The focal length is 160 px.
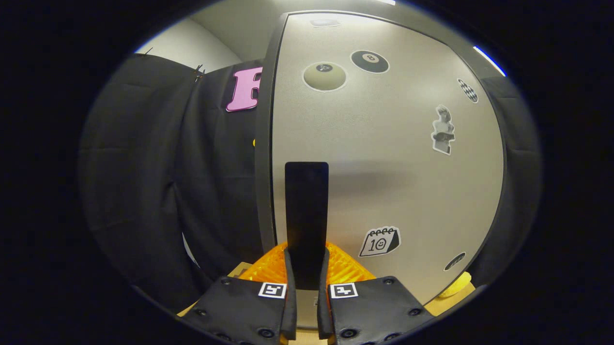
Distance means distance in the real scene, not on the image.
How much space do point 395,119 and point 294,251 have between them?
161mm

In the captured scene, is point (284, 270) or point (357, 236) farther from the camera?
point (357, 236)

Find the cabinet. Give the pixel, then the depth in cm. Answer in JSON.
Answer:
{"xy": [383, 158], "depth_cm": 12.8}

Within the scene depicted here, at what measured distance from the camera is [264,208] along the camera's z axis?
0.454 feet

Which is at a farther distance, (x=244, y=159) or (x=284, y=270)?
(x=244, y=159)

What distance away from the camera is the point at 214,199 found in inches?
26.41

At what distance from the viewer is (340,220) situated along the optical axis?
136mm

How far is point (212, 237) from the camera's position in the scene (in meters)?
0.69

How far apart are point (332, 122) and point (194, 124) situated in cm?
83.9

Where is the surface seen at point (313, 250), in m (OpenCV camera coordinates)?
(0.005, 0.068, 0.106)

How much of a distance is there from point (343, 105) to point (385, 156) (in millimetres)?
66

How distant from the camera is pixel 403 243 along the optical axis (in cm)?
13.0

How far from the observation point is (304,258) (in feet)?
0.35

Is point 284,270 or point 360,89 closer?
point 284,270

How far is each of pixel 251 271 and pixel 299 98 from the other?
16.8cm

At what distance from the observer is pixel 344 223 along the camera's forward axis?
0.14 m

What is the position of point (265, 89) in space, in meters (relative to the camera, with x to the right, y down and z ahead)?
(-0.043, -0.100, 0.137)

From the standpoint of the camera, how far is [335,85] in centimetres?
12.9
